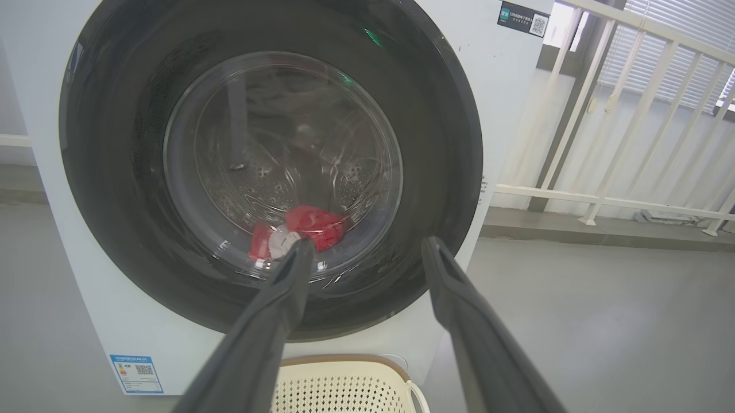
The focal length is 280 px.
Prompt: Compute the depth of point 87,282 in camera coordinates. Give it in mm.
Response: 374 mm

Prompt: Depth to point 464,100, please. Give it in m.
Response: 0.295 m

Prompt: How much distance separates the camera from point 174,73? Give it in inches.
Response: 11.0 in

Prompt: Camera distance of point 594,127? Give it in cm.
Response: 121.7 cm

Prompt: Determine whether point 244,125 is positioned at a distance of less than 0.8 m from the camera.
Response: Yes

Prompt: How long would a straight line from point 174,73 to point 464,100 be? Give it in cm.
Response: 30.2 cm

